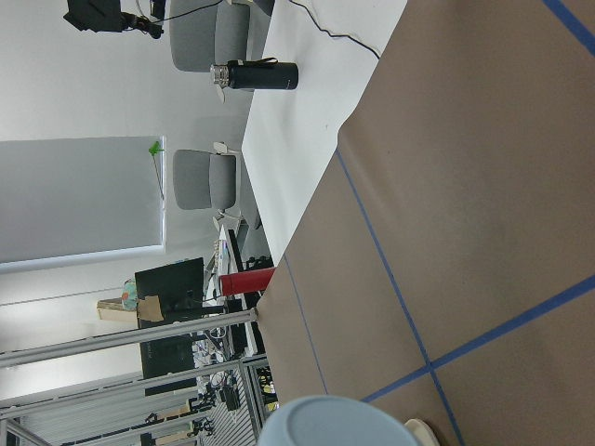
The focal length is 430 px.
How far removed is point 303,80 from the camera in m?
1.131

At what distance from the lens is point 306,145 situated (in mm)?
1154

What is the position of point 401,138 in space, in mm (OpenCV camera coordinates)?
(143, -115, 599)

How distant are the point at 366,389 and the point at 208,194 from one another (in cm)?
248.2

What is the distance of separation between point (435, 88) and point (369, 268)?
313mm

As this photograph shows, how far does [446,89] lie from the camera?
50.7 cm

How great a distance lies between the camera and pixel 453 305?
21.18 inches

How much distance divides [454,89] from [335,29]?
536mm

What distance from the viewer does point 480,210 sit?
48.1cm

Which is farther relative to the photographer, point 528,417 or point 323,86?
point 323,86

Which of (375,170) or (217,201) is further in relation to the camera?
(217,201)

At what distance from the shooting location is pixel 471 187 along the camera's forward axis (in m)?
0.489

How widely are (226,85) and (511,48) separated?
2.740ft

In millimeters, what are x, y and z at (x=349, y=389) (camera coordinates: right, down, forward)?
(98, 328, 837)

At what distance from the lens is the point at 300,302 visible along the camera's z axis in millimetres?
1035

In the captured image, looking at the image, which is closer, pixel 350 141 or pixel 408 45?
pixel 408 45

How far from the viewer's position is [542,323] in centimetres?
42.1

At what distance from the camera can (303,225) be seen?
966 millimetres

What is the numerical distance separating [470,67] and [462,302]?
27.2cm

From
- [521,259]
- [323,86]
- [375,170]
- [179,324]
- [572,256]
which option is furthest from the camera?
[179,324]

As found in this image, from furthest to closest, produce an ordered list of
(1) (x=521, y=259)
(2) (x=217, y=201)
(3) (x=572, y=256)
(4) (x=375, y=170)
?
1. (2) (x=217, y=201)
2. (4) (x=375, y=170)
3. (1) (x=521, y=259)
4. (3) (x=572, y=256)

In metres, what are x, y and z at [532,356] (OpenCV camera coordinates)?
(0.237, 0.137, 0.435)

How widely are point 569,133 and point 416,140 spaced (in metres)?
0.211
